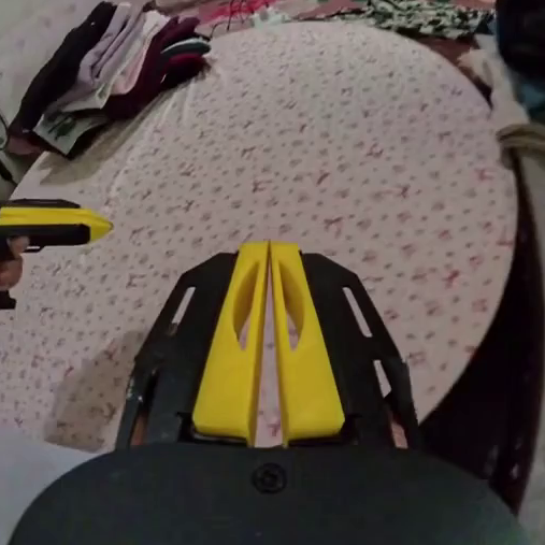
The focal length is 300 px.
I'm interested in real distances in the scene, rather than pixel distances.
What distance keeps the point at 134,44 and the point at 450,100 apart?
80.4 centimetres

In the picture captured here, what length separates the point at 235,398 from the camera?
0.219 feet

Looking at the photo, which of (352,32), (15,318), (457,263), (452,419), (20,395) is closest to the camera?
(452,419)

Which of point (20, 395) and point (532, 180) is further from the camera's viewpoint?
point (20, 395)

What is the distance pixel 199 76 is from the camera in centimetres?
78.0

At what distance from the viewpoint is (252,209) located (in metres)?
0.457

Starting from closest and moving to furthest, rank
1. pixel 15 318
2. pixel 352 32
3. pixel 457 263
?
pixel 457 263 < pixel 15 318 < pixel 352 32

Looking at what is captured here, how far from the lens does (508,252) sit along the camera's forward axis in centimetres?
31.1

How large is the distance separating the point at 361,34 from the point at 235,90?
0.411 metres

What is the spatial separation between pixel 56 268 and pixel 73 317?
0.526 feet

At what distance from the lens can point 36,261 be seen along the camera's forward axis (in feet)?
1.912

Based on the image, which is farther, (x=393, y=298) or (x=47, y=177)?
(x=47, y=177)

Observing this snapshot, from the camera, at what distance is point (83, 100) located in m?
0.622

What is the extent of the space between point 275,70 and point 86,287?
677 millimetres

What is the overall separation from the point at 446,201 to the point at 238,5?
2.137m

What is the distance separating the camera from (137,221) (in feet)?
1.729

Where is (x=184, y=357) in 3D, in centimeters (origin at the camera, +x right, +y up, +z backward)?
(-2.3, -2.2, -7.5)

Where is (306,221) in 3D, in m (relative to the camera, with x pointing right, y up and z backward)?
(0.048, 0.071, -0.417)

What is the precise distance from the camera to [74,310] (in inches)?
18.58

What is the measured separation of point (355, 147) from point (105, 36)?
74.7 cm

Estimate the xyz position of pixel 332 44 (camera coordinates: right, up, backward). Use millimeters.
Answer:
(170, 620, -670)

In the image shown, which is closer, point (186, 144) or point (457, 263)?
point (457, 263)

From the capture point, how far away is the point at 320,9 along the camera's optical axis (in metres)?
1.108
